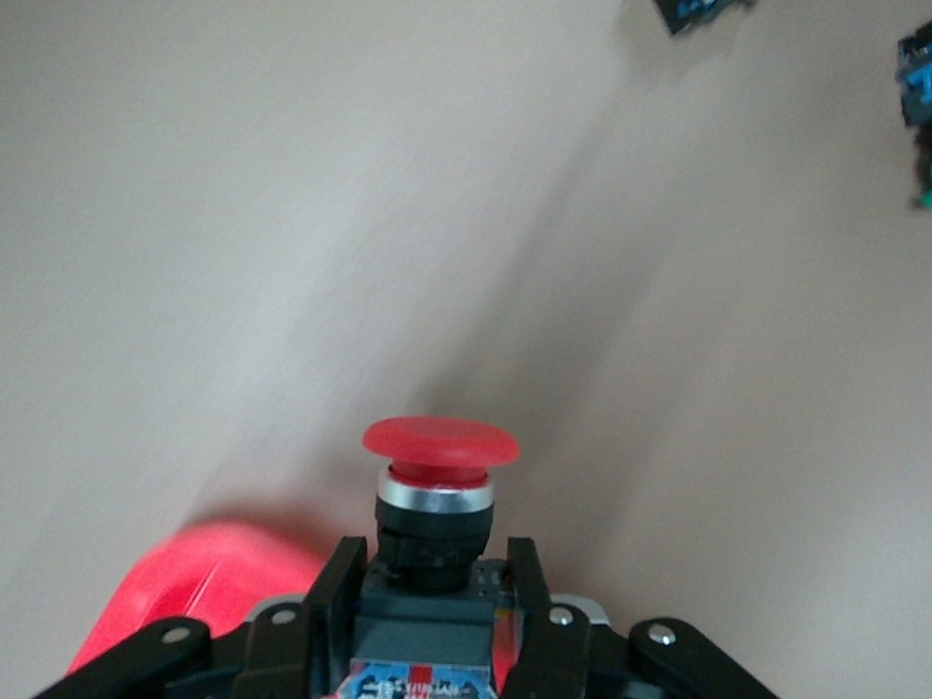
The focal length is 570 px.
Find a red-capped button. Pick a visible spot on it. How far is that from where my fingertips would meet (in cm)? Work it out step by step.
Where the fingertips would meet: at (435, 569), depth ≈ 16.4 cm
Red-capped button: at (434, 452), depth ≈ 13.1 cm
Ahead = object depth - fingertip depth = 13.1 - 16.4 = -3.3 cm
Right of the fingertips ≈ 0.2 cm
Down from the fingertips ≈ -4.0 cm
Total distance = √(ahead² + right² + down²) = √((-3.3)² + 0.2² + (-4.0)²) = 5.2 cm
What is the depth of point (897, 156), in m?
0.26
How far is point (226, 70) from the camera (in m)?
0.22
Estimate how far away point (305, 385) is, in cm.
23.1
